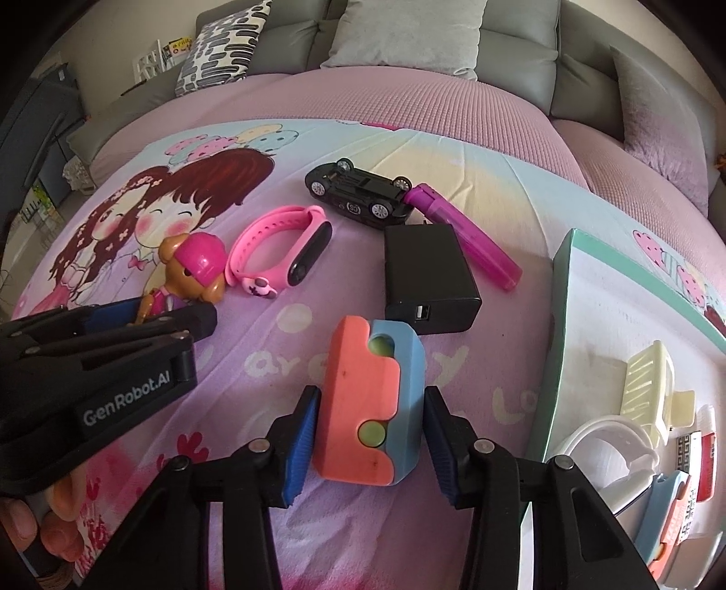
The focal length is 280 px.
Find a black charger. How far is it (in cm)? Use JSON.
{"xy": [432, 292], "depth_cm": 11.5}
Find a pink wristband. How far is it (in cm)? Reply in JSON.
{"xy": [266, 283], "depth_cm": 13.6}
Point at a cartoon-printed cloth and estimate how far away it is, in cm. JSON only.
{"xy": [213, 179], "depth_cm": 20.6}
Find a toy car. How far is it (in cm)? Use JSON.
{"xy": [371, 199], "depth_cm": 15.3}
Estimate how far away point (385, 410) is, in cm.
10.1
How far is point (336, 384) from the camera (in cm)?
10.7
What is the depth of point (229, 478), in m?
0.061
